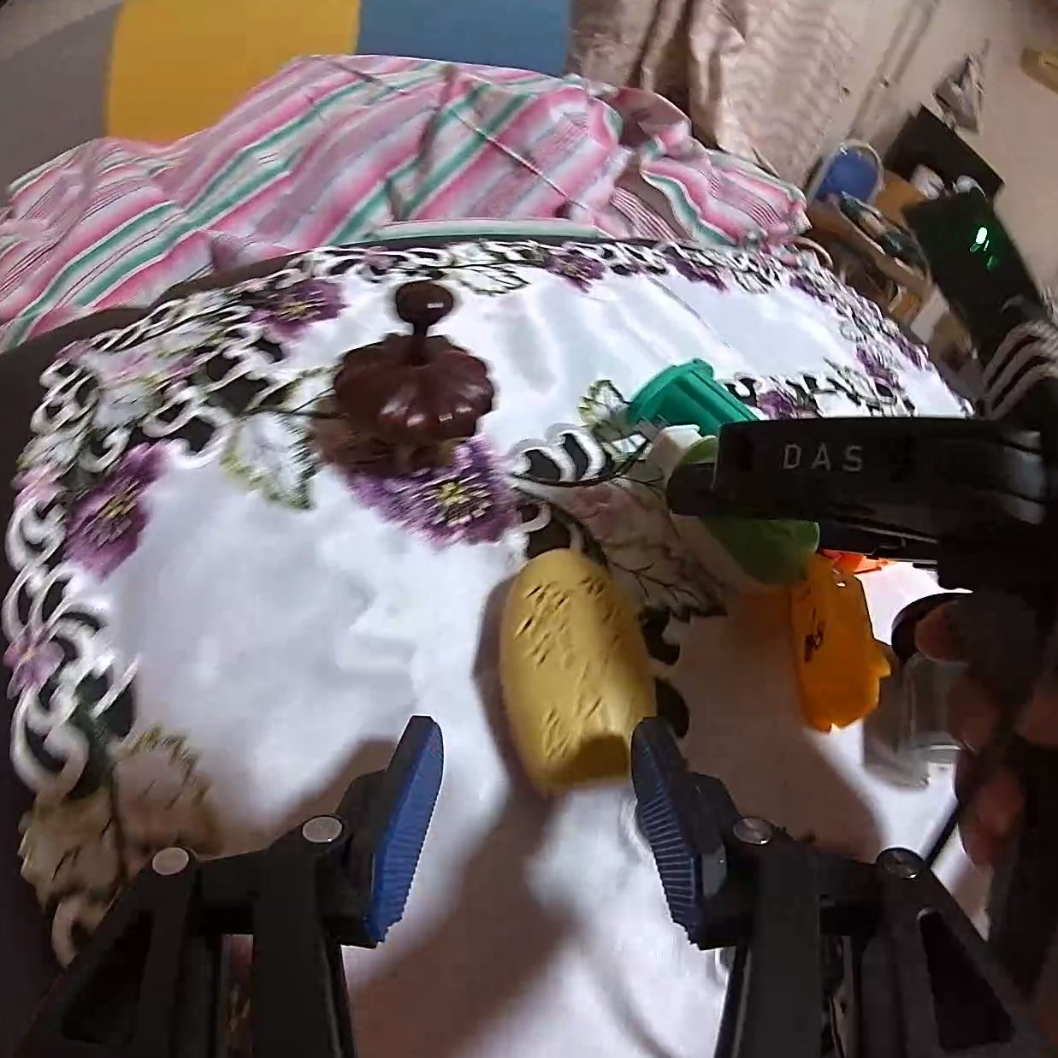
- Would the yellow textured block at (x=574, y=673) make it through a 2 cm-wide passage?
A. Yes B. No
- B.
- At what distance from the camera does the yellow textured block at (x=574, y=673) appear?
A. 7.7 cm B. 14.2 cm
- B.
